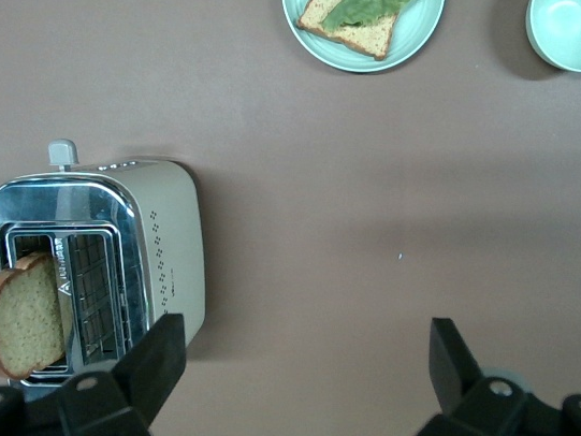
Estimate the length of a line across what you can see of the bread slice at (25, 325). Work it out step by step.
Physical span: about 11.0 cm
Endpoints: (25, 257), (25, 377)
Apparent span = 377 - 257 = 120 px
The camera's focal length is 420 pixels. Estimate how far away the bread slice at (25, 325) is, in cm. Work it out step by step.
Depth = focal length * physical span / apparent span = 420 * 11.0 / 120 = 38.5 cm
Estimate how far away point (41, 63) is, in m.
0.540
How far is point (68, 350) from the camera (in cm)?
41.3
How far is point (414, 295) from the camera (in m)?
0.573
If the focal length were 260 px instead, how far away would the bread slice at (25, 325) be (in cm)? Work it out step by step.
Depth = focal length * physical span / apparent span = 260 * 11.0 / 120 = 23.8 cm
